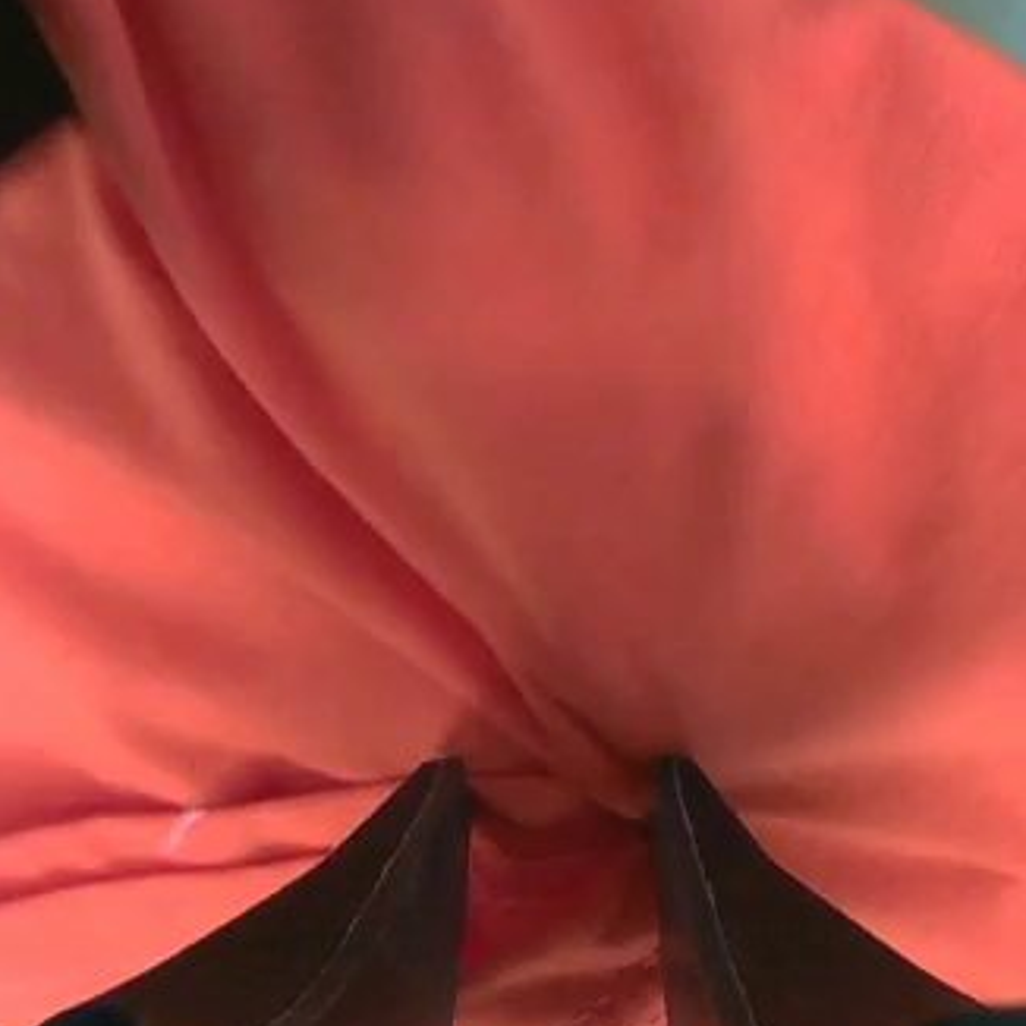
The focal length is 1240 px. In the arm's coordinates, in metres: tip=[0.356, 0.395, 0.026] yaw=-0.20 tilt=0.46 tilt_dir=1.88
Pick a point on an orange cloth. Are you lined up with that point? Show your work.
Orange cloth: at (558, 341)
Where the gripper would land: (556, 786)
Gap right in the picture: about 0.004 m
Gap up in the picture: about 0.056 m
Picture right, in the arm's axes = (cos(yaw), sin(yaw)) = (cos(-0.20), sin(-0.20)) = (0.980, -0.199)
Picture up, in the arm's axes = (-sin(yaw), cos(yaw)) = (0.199, 0.980)
Move = gap right * picture right + gap up * picture up = 0.004 * (0.980, -0.199) + 0.056 * (0.199, 0.980) = (0.015, 0.054) m
Target = tip + move = (0.356, 0.395) + (0.015, 0.054) = (0.371, 0.449) m
Distance to move = sqrt(0.015^2 + 0.054^2) = 0.056 m
Lined up (within 0.02 m)? 0.056 >= 0.02, so no
